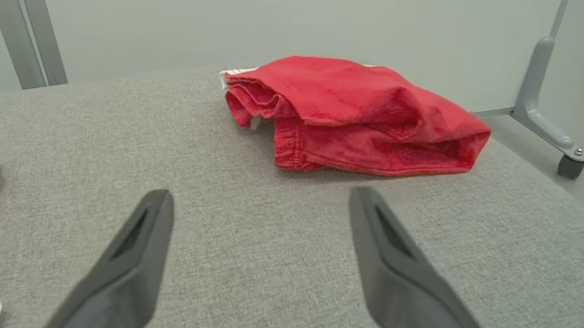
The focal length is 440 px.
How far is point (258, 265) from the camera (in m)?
0.236
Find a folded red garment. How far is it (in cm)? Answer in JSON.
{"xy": [361, 116], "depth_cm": 27.1}
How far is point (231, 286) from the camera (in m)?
0.225
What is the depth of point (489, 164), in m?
0.321
